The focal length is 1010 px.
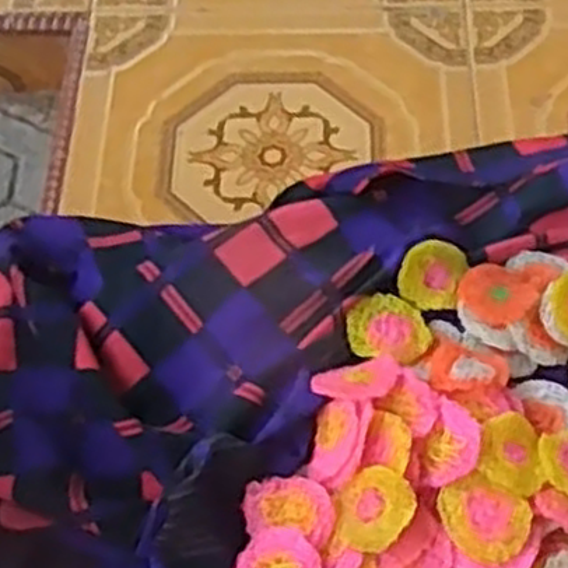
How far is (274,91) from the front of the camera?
99.7 centimetres

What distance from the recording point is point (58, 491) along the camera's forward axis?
2.570 ft

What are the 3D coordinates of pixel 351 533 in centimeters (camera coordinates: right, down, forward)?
(4.8, 17.9, 71.6)

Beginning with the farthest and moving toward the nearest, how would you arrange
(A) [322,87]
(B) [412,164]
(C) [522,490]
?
(A) [322,87], (B) [412,164], (C) [522,490]

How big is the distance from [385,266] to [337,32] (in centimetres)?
30.9

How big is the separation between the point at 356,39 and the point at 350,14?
34 mm

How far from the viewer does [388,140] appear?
3.140ft

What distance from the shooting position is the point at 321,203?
872mm

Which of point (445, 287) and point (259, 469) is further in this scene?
point (445, 287)

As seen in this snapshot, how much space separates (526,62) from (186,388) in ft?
1.565

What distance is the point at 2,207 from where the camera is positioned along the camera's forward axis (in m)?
1.063

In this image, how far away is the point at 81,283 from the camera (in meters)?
0.853

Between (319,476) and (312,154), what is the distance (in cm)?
33.7

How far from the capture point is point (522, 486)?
71.6 cm

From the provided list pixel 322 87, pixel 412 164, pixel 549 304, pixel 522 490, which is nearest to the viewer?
pixel 522 490

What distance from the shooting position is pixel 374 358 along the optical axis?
0.781 meters

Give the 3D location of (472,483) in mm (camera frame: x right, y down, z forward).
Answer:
(136, 144, 718)

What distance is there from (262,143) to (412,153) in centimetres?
14.1

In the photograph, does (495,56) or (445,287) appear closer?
(445,287)

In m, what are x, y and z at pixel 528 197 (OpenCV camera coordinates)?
(0.215, -0.076, 0.881)

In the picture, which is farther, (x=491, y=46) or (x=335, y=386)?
(x=491, y=46)

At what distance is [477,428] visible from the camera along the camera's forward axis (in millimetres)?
732

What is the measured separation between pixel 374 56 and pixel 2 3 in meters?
0.393
